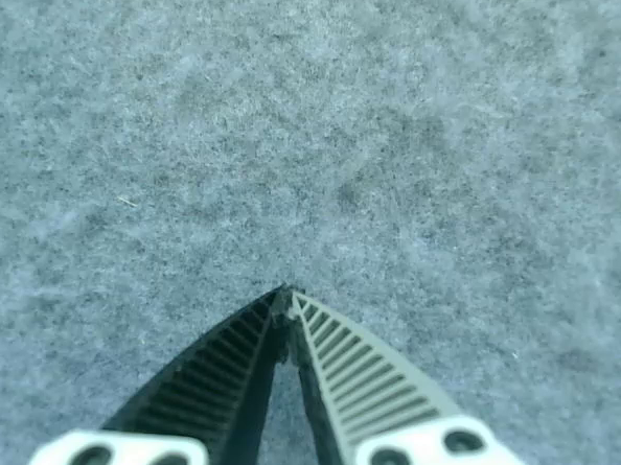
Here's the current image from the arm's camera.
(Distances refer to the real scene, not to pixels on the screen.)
<question>Checking: how far is the spot at pixel 602,455 from the spot at pixel 358,221?</question>
<answer>9.4 centimetres.</answer>
<question>Estimate how far from the lens the spot at pixel 597,326 is.</question>
<answer>13.4 centimetres.</answer>
<question>How far is the spot at pixel 529,203 to the spot at pixel 286,139?</question>
<answer>7.4 centimetres.</answer>
